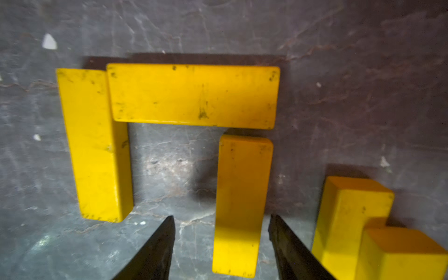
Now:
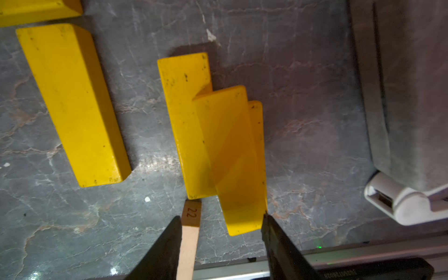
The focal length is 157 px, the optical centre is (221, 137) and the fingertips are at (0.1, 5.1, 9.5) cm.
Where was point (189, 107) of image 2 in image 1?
[354, 234]
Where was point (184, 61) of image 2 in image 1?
[368, 196]
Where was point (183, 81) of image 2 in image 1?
[359, 212]
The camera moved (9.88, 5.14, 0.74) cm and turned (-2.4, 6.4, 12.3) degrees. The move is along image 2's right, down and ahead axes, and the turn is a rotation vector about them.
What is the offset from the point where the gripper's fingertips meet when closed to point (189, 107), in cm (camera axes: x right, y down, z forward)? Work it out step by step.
In image 1: (354, 234)
Lens distortion: small
Without the rotation = (354, 234) rotated by (2.4, -6.4, -12.3) degrees = (339, 192)
Disparity in x = 339 − 189 = 150 px
Pixels from centre = 339 − 221 = 118 px
Depth = (focal length × move right − pixels from centre × move ahead) / disparity = (157 × 9.88 − 118 × 0.74) / 150 = (1551.16 − 87.32) / 150 = 1463.84 / 150 = 9.8 cm
Right of the camera ≈ -2.0 cm
Down from the camera ≈ -1.7 cm
Offset = (right, down, depth) − fingertips = (-2.0, -1.7, 9.8) − (0.1, 5.1, 9.5) = (-2.1, -6.8, 0.3) cm
Between the fingers? no
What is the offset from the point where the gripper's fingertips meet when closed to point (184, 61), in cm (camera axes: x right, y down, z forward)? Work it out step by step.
In image 1: (368, 196)
Lens distortion: small
Without the rotation = (368, 196) rotated by (2.4, -6.4, -12.3) degrees = (344, 156)
Disparity in x = 344 − 184 = 160 px
Pixels from centre = 344 − 221 = 123 px
Depth = (focal length × move right − pixels from centre × move ahead) / disparity = (157 × 9.88 − 123 × 0.74) / 160 = (1551.16 − 91.02) / 160 = 1460.14 / 160 = 9.1 cm
Right of the camera ≈ -2.1 cm
Down from the camera ≈ -4.1 cm
Offset = (right, down, depth) − fingertips = (-2.1, -4.1, 9.1) − (0.1, 5.1, 9.5) = (-2.2, -9.2, -0.4) cm
Between the fingers? no
